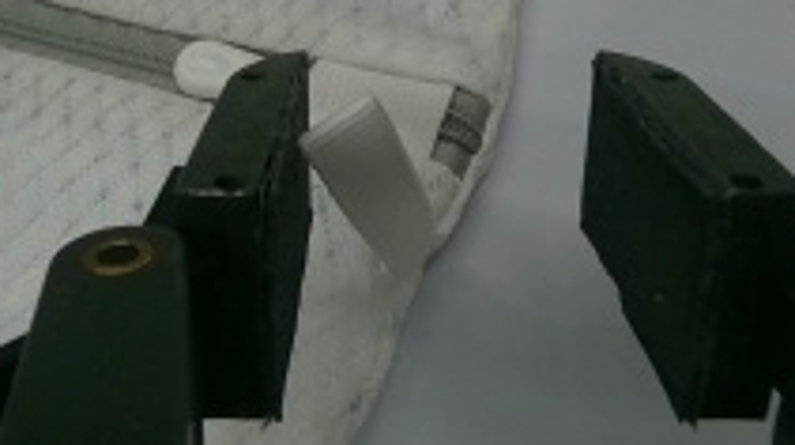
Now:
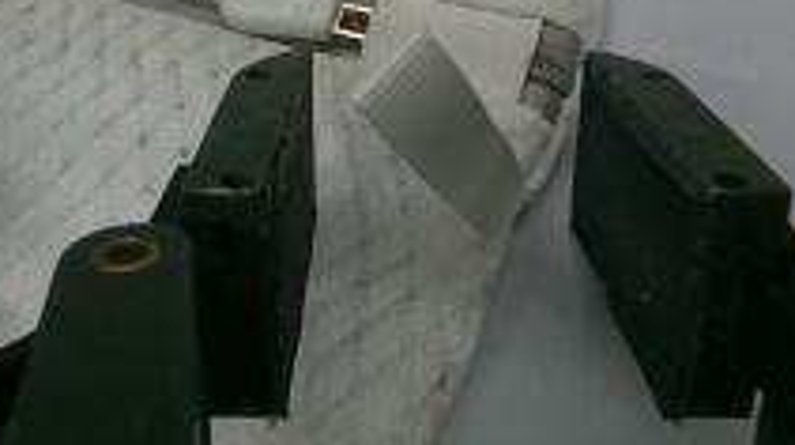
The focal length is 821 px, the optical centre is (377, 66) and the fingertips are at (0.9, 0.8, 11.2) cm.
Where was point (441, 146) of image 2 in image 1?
[369, 191]
